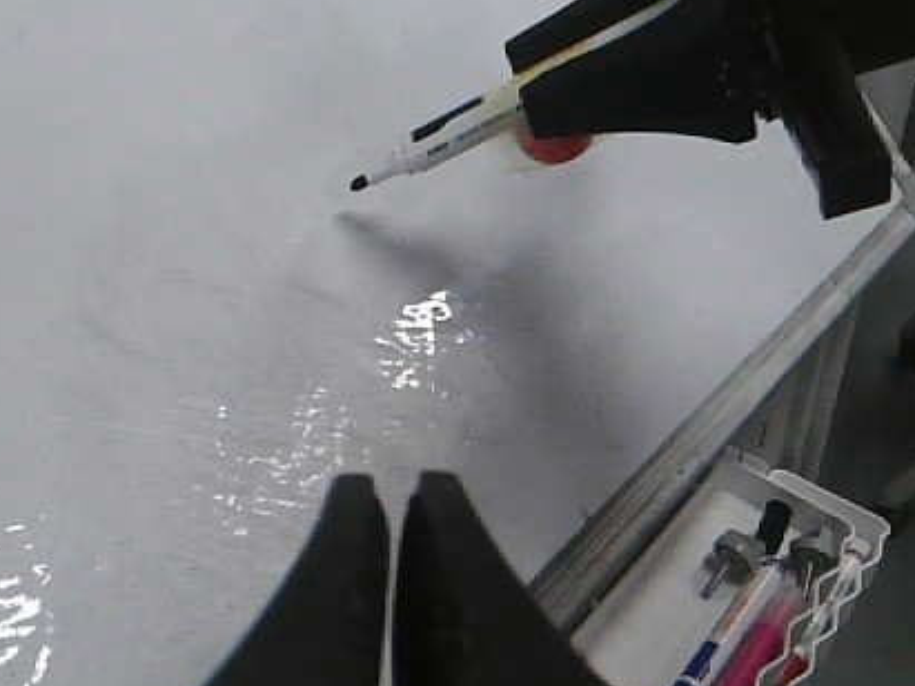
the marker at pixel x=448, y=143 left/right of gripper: right
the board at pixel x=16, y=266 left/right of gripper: left
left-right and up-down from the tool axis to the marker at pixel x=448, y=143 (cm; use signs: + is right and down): 2.3, 2.9
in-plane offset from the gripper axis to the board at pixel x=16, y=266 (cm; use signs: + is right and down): -10.7, 4.8
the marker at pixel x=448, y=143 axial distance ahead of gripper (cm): 26.7
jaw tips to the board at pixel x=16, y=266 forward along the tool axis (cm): 20.4
